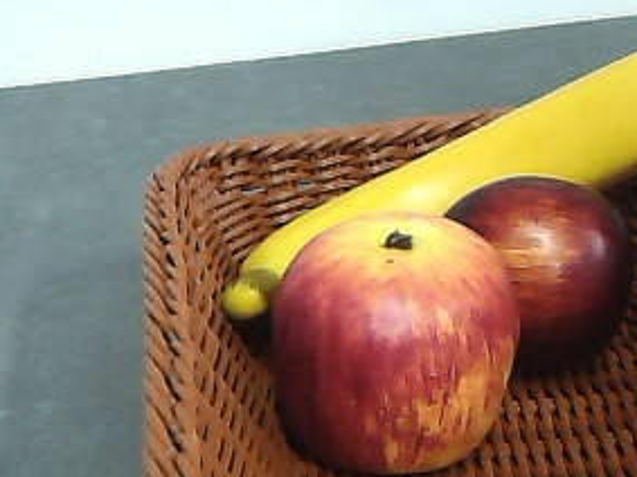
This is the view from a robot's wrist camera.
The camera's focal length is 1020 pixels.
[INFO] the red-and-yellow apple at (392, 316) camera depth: 26.6 cm
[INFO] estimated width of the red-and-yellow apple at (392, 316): 6.7 cm
